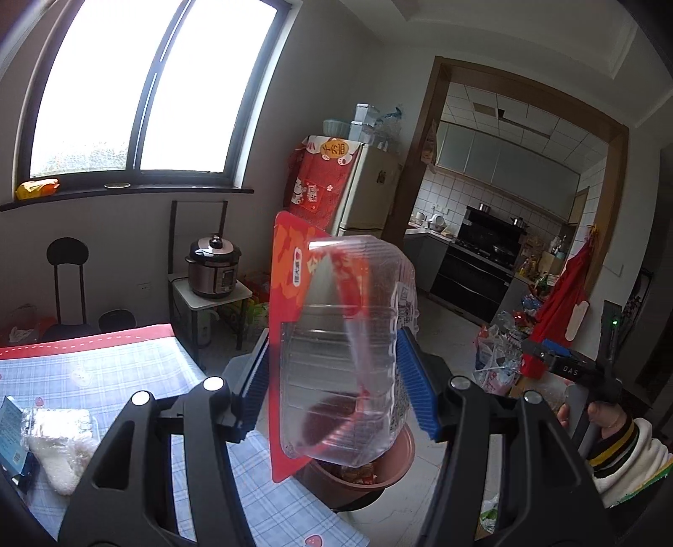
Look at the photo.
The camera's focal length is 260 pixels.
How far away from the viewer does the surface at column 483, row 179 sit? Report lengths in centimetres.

277.6 cm

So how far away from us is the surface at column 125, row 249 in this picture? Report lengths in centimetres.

101.1 cm

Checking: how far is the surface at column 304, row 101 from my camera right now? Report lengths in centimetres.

150.9 cm

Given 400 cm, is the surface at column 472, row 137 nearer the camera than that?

Yes

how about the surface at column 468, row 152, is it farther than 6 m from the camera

No

